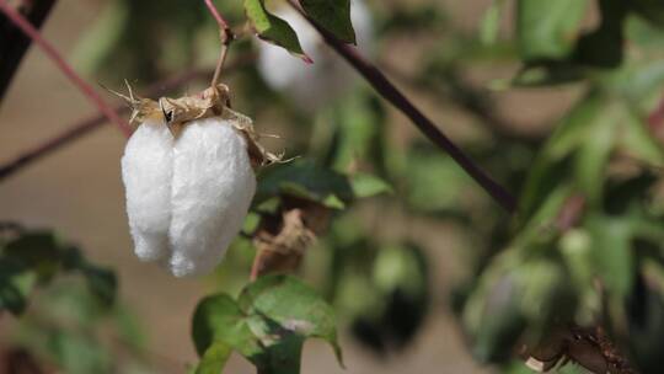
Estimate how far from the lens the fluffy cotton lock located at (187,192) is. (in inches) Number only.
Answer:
27.2
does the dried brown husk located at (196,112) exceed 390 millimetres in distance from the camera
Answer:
Yes
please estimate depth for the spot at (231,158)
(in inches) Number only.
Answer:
27.4
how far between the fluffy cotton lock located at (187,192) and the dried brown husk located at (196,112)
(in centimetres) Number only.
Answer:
2.8
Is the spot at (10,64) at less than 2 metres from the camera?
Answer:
Yes
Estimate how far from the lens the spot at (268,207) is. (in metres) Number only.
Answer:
0.842
